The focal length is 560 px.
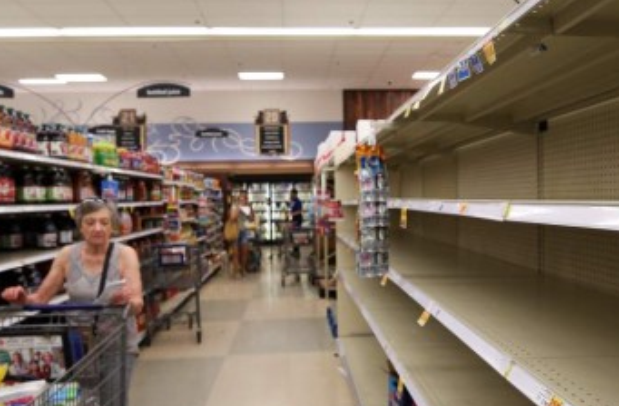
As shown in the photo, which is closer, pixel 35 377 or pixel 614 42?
pixel 614 42

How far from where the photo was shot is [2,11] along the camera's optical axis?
298 inches

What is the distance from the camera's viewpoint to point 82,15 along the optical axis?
772 cm

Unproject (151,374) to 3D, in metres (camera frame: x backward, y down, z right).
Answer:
(-4.88, 1.48, -1.35)

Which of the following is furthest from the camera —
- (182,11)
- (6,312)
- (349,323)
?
(182,11)

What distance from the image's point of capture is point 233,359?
17.2 feet

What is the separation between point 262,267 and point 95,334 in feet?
34.3

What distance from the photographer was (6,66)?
1018 cm

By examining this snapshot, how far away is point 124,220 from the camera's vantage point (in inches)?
235

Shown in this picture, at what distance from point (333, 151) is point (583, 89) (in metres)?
3.17

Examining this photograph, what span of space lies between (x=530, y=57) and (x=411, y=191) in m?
3.58

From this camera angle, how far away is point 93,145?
5.54 m

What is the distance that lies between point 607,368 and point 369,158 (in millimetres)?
2115

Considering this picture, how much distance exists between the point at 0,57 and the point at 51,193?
6.34 meters

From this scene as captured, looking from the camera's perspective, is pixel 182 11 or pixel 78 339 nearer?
pixel 78 339

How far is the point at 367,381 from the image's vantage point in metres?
3.59

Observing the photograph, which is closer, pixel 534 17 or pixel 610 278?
pixel 534 17

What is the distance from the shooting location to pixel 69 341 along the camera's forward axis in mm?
2191

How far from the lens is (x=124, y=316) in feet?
7.88

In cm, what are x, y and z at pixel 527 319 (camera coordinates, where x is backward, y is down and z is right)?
(-170, 37, 68)

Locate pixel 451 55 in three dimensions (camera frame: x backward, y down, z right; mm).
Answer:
(-9657, -2520, 2437)

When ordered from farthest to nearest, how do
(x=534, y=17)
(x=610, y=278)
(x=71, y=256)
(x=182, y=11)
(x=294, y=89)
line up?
(x=294, y=89)
(x=182, y=11)
(x=71, y=256)
(x=610, y=278)
(x=534, y=17)

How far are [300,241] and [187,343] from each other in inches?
180
